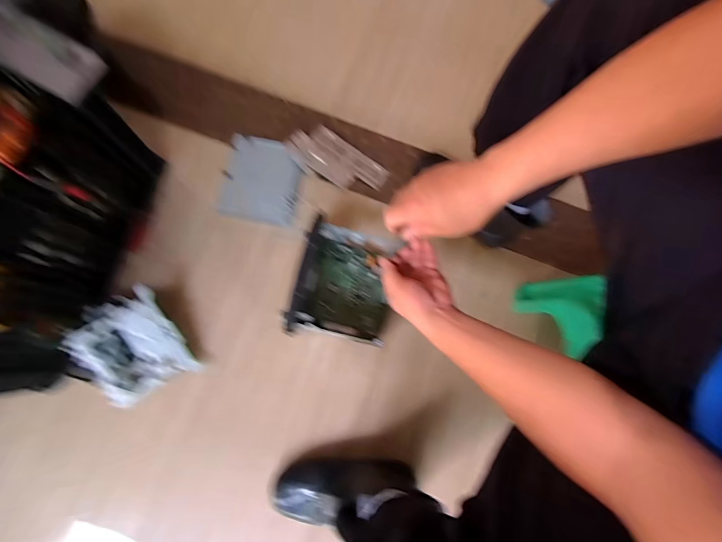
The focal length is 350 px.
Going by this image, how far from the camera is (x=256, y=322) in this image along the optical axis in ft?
2.30

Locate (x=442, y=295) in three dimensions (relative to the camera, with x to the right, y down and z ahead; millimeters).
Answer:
(110, 33, 474)

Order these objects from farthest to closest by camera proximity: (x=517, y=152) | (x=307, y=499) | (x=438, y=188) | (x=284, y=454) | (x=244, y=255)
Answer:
(x=244, y=255) → (x=284, y=454) → (x=307, y=499) → (x=438, y=188) → (x=517, y=152)

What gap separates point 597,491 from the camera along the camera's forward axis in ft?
0.91

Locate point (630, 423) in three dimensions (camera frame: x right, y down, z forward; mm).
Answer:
(216, 122, 281)

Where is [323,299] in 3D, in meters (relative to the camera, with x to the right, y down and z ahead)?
(-0.071, 0.054, 0.670)

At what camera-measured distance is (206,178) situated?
73.7 cm

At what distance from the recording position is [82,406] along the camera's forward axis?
636 mm

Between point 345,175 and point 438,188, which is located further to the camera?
point 345,175

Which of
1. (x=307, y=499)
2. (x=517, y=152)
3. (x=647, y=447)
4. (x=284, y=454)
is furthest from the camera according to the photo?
(x=284, y=454)

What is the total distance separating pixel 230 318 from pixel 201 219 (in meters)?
0.21

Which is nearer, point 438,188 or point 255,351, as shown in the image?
point 438,188

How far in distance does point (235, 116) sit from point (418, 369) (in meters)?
0.68

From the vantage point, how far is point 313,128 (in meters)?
0.78

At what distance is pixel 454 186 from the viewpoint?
0.35 meters

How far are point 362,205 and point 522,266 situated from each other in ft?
1.18

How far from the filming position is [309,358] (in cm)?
69.4

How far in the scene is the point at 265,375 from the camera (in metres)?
0.68

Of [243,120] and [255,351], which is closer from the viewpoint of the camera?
[255,351]

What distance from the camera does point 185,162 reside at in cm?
74.2

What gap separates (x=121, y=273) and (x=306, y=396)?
0.43 m

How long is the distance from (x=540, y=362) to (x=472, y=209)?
0.18 m

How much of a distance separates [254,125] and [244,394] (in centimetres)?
57.8
